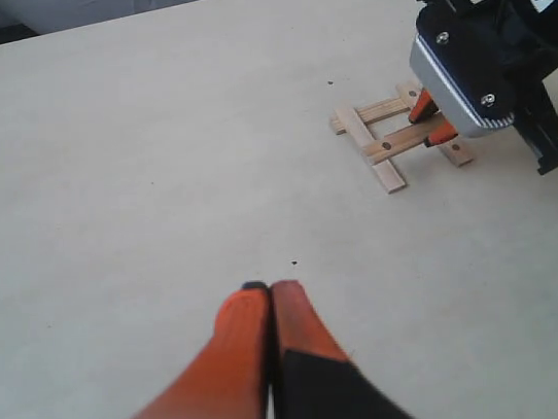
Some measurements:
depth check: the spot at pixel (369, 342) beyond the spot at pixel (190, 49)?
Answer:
No.
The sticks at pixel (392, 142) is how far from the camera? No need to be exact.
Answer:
46 cm.
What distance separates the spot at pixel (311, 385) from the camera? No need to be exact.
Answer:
8 cm.
